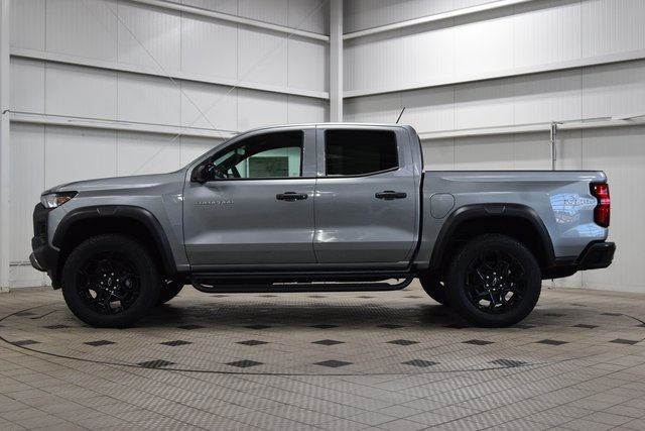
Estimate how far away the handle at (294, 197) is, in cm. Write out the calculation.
Endpoints: (275, 196), (308, 196)
Physical span ≈ 28.2 cm
Span in the image = 308 − 275 = 33 px
Focal length ≈ 830 px
Distance from the camera = focal length × physical span ÷ span in the image = 830 × 28.2 ÷ 33 = 709.3 cm
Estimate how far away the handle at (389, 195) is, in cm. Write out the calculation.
Endpoints: (375, 195), (406, 195)
Physical span ≈ 27.7 cm
Span in the image = 406 − 375 = 31 px
Distance from the camera = focal length × physical span ÷ span in the image = 830 × 27.7 ÷ 31 = 741.6 cm
